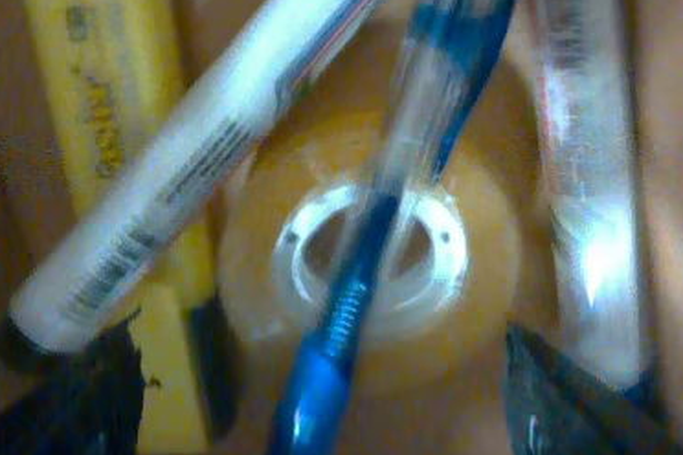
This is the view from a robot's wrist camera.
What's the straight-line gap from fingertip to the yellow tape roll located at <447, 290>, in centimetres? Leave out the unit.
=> 3.0
